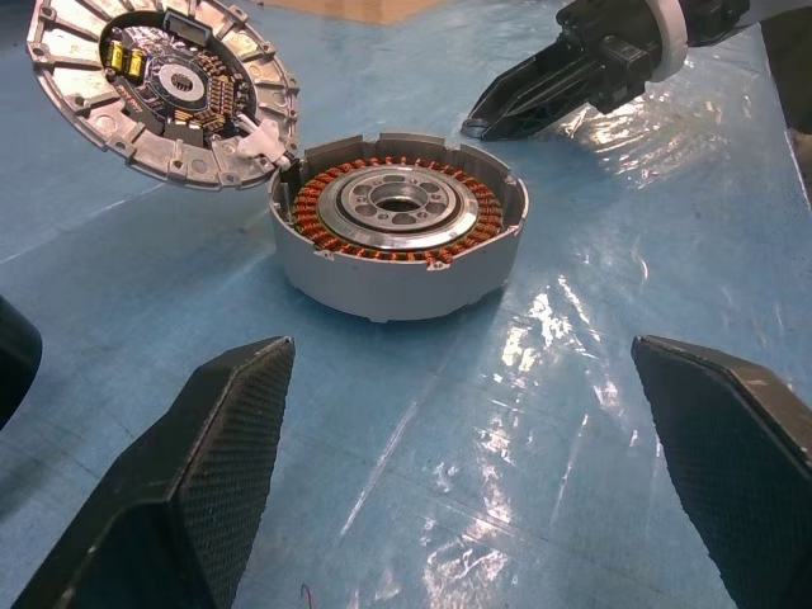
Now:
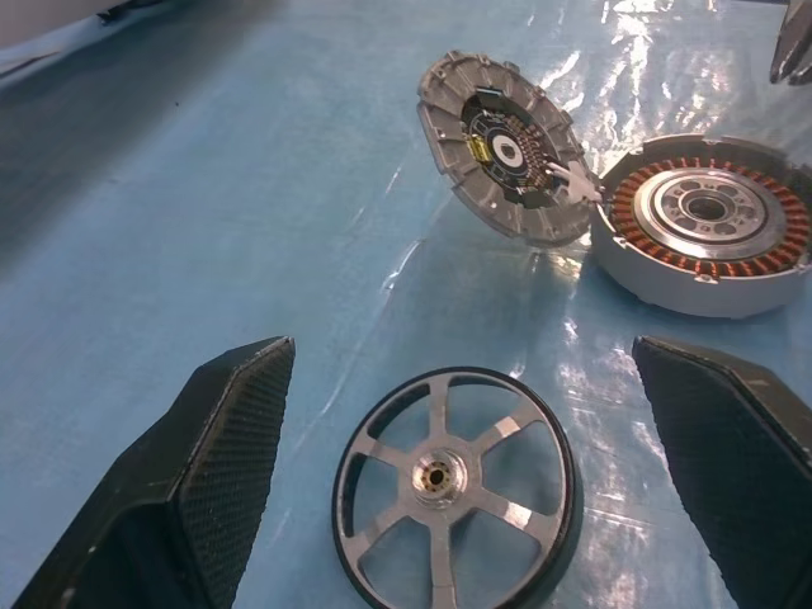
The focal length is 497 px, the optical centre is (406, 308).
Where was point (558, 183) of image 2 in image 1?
[235, 133]
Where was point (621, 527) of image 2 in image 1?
hidden
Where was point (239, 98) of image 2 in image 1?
hidden
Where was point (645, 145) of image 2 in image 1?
[379, 135]
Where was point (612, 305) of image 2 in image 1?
[276, 289]
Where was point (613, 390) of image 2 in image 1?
hidden
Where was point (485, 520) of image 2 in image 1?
out of view
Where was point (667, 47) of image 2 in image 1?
hidden
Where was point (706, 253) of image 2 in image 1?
[362, 235]
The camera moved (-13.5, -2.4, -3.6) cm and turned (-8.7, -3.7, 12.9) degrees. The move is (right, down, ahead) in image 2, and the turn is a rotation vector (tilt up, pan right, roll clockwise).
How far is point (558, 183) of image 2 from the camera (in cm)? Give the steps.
Same point in image 1: (235, 133)
Lens distortion: small
With the camera's turn undone = (235, 133) rotated by (8.7, 3.7, -12.9) degrees = (216, 91)
Disparity in x = 216 - 558 = -342 px
Pixels from centre = 216 - 406 = -190 px
Depth = (focal length · move right - pixels from centre · move ahead) / disparity = (497 · (-13.5) - (-190) · (-3.6)) / (-342) = (-6709.5 - 684) / (-342) = -7393.5 / (-342) = 21.6 cm
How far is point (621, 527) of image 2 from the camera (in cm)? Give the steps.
Same point in image 1: hidden, so can't triangulate
Depth by eye ≈ 16.8 cm
